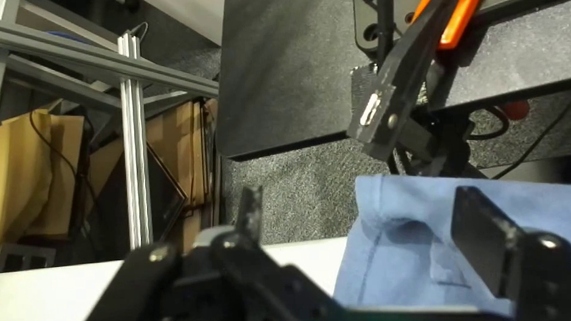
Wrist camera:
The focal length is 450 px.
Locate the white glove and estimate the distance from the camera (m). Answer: not in this picture
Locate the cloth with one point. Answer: (398,270)
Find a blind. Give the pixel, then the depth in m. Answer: no blind in this image
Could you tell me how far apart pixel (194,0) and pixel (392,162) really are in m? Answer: 1.402 meters
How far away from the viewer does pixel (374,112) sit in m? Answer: 0.240 meters
